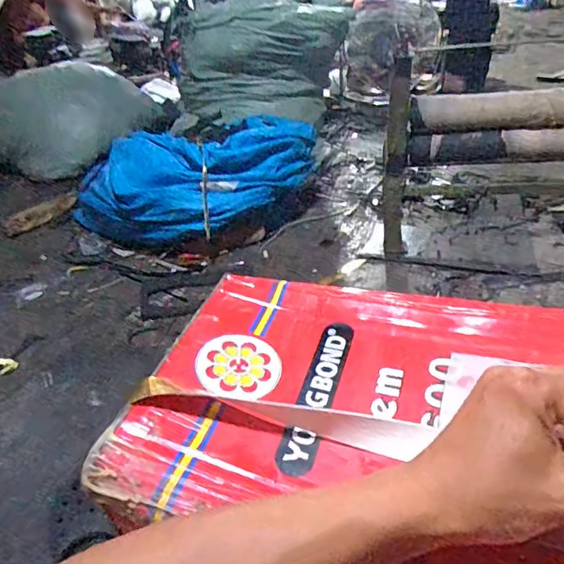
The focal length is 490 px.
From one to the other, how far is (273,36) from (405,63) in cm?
96.7

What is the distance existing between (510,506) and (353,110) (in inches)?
84.75

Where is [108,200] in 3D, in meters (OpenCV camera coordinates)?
(-0.461, -0.217, 1.304)

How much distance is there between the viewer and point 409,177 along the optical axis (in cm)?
151.5

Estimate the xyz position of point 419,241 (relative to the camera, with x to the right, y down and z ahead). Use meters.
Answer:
(0.361, -0.106, 1.295)

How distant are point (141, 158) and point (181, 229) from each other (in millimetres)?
209

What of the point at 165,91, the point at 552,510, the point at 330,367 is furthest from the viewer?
the point at 165,91

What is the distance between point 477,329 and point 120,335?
37.77 inches

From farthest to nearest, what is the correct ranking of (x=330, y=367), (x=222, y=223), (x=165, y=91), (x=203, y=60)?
(x=165, y=91), (x=203, y=60), (x=222, y=223), (x=330, y=367)

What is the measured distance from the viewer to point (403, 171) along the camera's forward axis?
5.087 ft

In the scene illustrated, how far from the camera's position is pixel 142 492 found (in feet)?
1.004

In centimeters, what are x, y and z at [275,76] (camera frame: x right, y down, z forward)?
(-2.0, -66.2, 158.7)

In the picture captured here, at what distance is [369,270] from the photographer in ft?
4.053

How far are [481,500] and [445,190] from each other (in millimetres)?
1332

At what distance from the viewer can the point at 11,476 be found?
931mm

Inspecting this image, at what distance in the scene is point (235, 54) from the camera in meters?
1.554

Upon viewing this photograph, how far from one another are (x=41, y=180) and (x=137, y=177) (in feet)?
2.397

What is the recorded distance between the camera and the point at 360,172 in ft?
5.378

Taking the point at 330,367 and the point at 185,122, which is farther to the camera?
the point at 185,122

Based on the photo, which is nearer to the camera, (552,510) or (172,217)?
(552,510)

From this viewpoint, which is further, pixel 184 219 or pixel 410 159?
pixel 410 159

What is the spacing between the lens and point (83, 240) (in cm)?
141.5

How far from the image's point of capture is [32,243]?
4.854 ft
